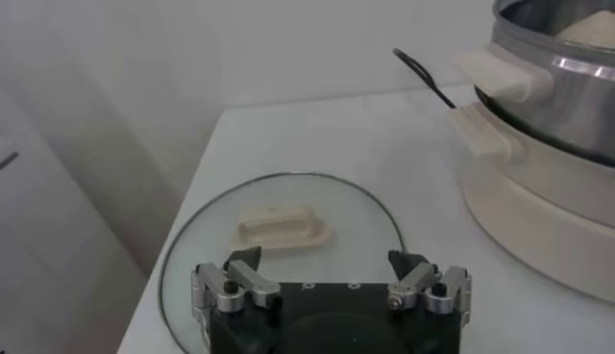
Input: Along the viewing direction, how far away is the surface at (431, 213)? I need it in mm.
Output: ~401 mm
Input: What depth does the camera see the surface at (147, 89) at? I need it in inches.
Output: ~25.2 in
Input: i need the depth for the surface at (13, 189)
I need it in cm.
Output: ~48.4 cm
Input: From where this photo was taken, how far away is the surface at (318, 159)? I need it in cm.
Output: ~51.0 cm
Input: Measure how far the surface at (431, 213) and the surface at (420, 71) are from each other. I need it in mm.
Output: ~341 mm
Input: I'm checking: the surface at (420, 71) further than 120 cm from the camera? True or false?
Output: False
